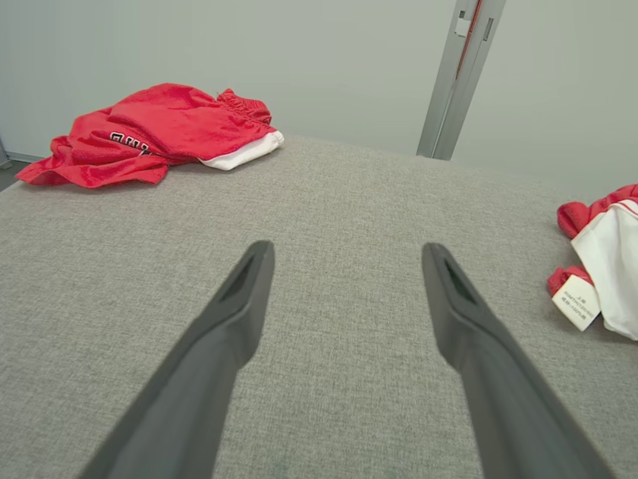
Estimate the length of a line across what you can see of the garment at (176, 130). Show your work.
Actual size ~ 23.4 cm
Opposite edges: (52, 154), (268, 113)
Size in pixels = sqrt((268 - 52)**2 + (154 - 113)**2) = 220 px
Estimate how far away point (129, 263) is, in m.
0.235
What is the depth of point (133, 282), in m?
0.222
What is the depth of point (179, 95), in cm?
39.5
